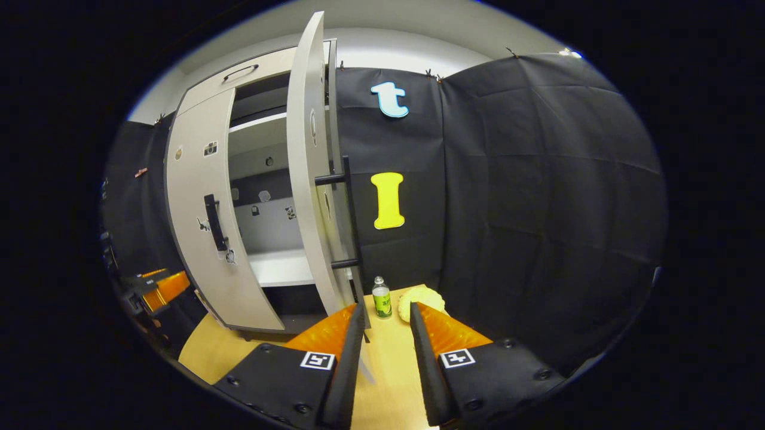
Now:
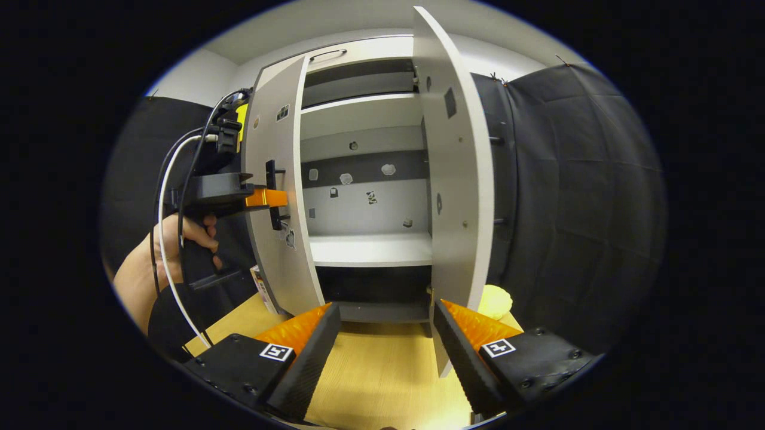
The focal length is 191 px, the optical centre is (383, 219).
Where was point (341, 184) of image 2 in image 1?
[260, 201]
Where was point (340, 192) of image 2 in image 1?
[261, 209]
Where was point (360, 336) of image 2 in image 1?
hidden
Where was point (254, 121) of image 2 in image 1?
[176, 152]
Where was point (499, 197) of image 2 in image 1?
[423, 198]
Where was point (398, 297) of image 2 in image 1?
hidden
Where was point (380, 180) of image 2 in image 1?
hidden
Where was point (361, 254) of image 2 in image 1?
[281, 273]
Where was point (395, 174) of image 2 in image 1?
hidden
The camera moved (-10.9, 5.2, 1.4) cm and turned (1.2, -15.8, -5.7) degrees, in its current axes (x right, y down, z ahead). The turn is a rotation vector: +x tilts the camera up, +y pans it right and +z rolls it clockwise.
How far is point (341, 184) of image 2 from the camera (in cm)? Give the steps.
Match in image 1: (260, 201)
Lens distortion: too large to triangulate
Depth ≈ 73.9 cm
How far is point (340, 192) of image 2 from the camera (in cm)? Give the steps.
Match in image 1: (261, 209)
Lens distortion: too large to triangulate
Depth ≈ 74.7 cm
